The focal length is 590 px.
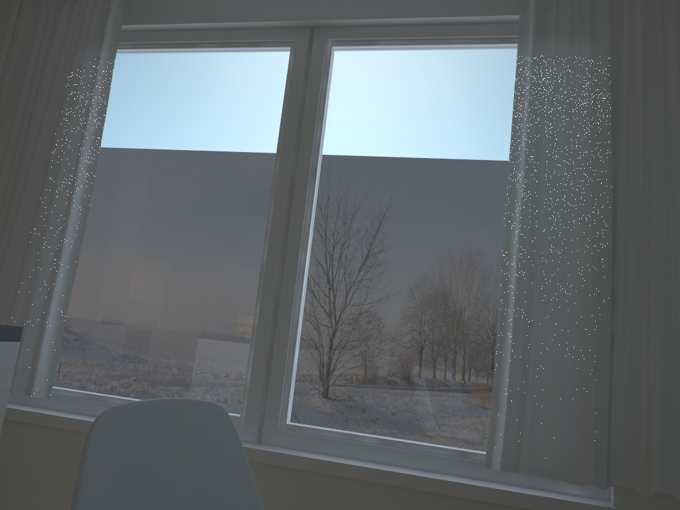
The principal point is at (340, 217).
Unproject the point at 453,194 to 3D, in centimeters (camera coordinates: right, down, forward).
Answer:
(49, -10, 254)

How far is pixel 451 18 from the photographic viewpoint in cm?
264

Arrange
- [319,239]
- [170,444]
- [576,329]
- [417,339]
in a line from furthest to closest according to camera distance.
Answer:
[319,239] → [417,339] → [576,329] → [170,444]

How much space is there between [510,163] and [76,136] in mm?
2056

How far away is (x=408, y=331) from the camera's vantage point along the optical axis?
96.7 inches

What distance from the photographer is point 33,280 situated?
270 cm

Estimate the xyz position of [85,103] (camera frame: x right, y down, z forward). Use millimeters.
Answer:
(-1268, -572, 2933)

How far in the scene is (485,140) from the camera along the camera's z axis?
2.56 meters

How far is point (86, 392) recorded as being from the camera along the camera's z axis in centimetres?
273

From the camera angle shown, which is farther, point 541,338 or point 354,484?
point 354,484

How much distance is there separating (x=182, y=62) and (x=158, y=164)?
0.55 metres

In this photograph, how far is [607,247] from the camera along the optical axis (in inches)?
85.1

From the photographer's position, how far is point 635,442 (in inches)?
79.5

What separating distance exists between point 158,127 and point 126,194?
372 millimetres

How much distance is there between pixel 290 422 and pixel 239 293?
23.8 inches

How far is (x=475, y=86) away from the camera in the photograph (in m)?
2.62

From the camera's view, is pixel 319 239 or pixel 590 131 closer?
pixel 590 131

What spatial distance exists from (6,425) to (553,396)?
2380 millimetres

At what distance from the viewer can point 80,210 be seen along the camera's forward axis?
9.19 feet

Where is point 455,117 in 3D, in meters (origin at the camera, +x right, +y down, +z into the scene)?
(0.51, -0.44, 2.61)

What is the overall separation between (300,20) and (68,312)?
1798mm

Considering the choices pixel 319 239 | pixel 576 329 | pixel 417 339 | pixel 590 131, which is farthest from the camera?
pixel 319 239

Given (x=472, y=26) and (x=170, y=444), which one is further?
(x=472, y=26)
